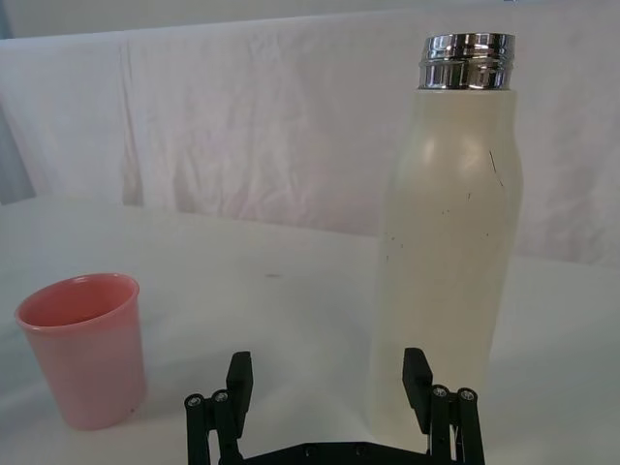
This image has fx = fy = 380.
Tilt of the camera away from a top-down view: 69 deg
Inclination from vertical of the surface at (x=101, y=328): 5 deg
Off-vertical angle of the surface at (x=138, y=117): 1 deg
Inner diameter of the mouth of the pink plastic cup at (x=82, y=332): 6.2 cm
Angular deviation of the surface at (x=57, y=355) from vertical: 4 deg
